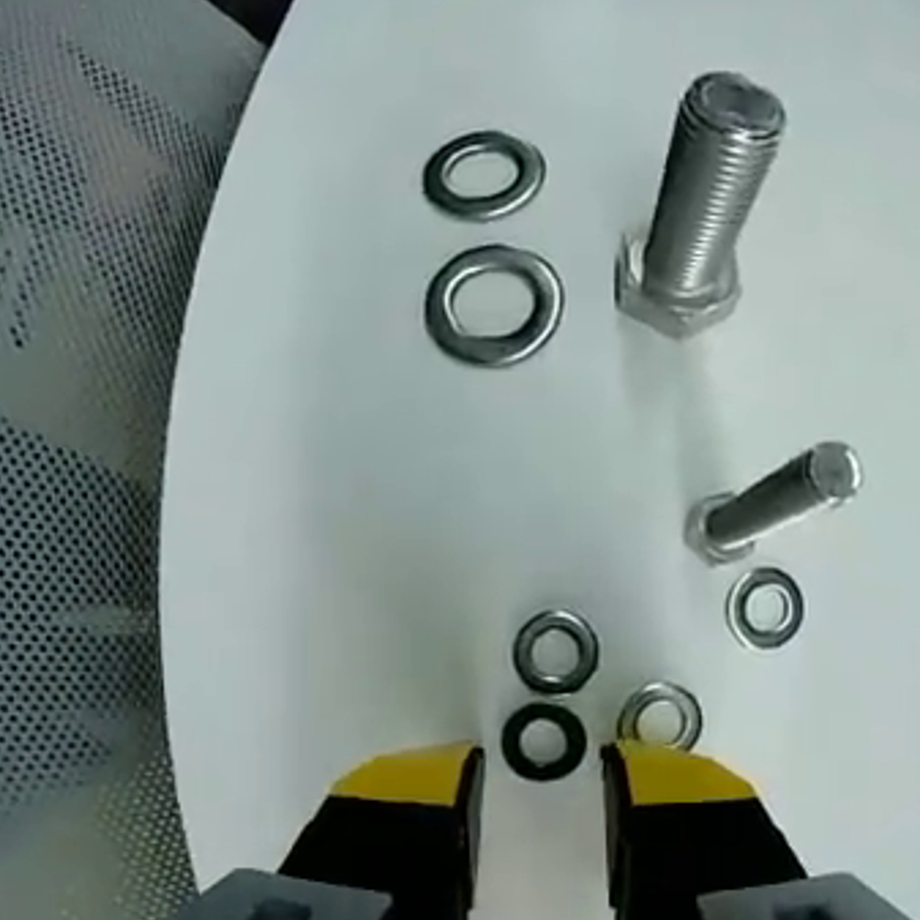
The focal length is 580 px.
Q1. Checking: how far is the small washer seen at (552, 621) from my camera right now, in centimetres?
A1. 13 cm

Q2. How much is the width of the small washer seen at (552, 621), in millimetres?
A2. 19 mm

